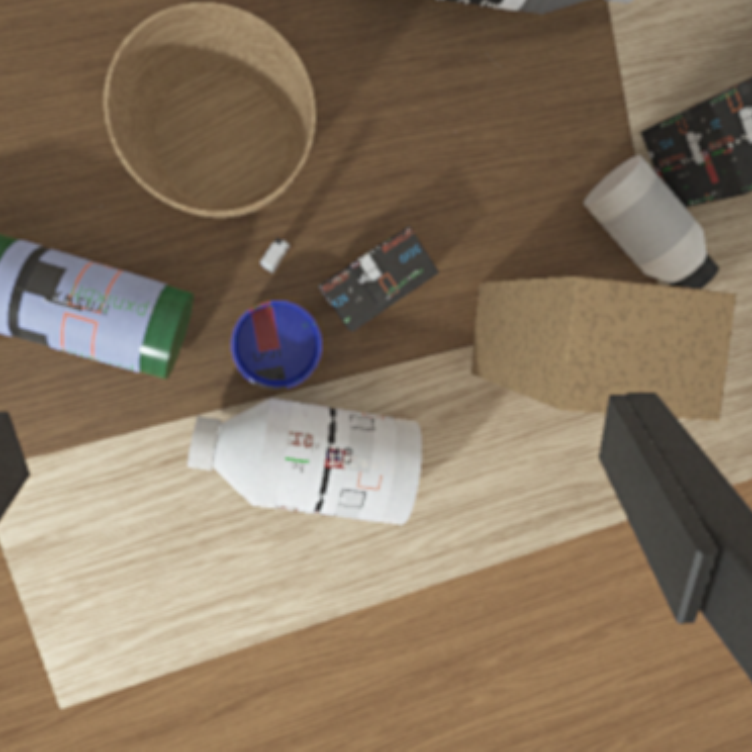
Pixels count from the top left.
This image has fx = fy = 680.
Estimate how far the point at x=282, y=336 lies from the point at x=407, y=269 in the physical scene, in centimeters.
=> roughly 8.9 cm
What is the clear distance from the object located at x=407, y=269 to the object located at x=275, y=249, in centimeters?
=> roughly 2.8 cm
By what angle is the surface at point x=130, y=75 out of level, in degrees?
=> roughly 83°
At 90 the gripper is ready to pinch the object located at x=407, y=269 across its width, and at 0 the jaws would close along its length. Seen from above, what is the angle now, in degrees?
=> roughly 32°
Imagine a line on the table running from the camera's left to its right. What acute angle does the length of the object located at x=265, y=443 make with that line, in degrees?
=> roughly 10°
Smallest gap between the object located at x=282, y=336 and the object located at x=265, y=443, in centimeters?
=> roughly 0.6 cm
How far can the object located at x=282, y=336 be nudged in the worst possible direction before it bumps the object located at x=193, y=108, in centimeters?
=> roughly 5.2 cm
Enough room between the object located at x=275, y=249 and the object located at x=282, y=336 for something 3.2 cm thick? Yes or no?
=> no
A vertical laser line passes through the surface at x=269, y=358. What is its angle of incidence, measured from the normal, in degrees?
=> roughly 0°
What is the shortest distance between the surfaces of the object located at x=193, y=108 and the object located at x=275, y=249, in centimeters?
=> roughly 1.8 cm
